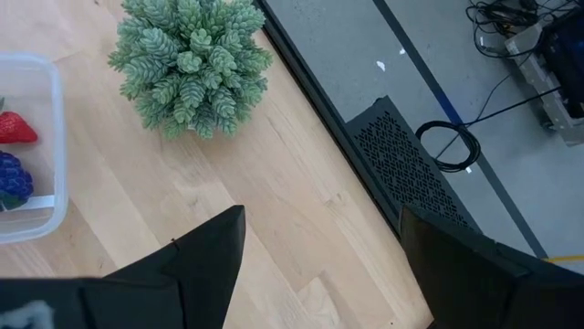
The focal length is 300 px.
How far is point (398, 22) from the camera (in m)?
1.611
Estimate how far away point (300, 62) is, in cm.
40.5
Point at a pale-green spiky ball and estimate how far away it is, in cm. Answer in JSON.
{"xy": [189, 58], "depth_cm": 23.9}
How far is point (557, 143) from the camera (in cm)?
182.3
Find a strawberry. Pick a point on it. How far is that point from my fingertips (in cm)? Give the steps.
Where the fingertips would meet: pixel (322, 216), depth ≈ 10.9 cm
Strawberry: pixel (16, 132), depth ≈ 28.8 cm
Forward = object depth - fingertip depth = 28.8 - 10.9 = 17.9 cm
Right of the fingertips ≈ -28.3 cm
Down from the fingertips ≈ -5.1 cm
Distance = √(forward² + right² + down²) = √(17.9² + (-28.3)² + (-5.1)²) = 33.9 cm
